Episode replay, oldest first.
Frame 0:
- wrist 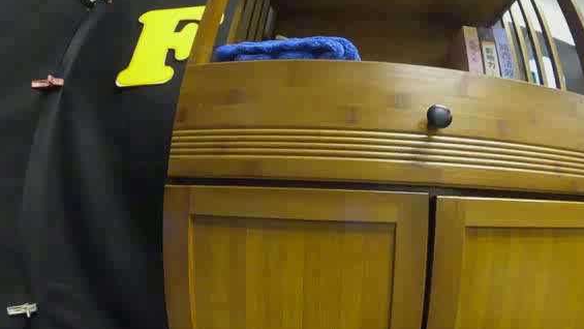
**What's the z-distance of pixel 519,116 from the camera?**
approximately 30.2 cm

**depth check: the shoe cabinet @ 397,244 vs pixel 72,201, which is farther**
pixel 72,201

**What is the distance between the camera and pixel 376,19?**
approximately 78.7 cm

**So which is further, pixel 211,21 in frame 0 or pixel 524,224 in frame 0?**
pixel 211,21 in frame 0

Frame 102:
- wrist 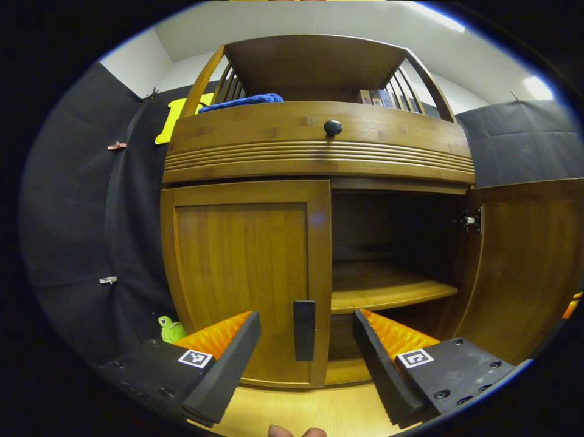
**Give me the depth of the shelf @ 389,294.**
approximately 29.7 cm

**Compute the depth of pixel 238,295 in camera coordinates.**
approximately 27.1 cm

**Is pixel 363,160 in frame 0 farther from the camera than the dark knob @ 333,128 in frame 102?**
yes

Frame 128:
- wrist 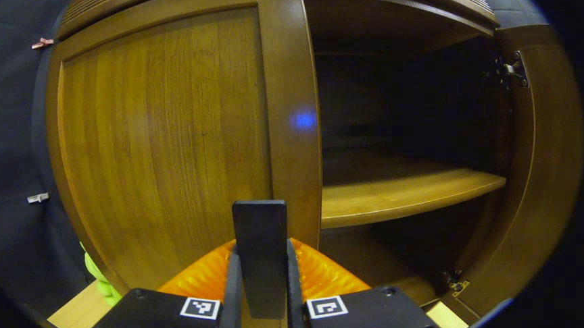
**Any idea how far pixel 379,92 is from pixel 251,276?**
approximately 54.1 cm

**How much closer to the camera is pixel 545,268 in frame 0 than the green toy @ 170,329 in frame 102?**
10.7 cm

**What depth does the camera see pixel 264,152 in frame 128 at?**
approximately 14.3 cm

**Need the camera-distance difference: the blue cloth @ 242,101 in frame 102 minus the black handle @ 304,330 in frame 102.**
approximately 8.9 cm

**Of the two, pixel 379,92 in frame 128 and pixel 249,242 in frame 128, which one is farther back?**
pixel 379,92 in frame 128

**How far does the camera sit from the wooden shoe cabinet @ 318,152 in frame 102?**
approximately 25.9 cm

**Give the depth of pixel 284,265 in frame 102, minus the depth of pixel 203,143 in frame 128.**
12.8 cm

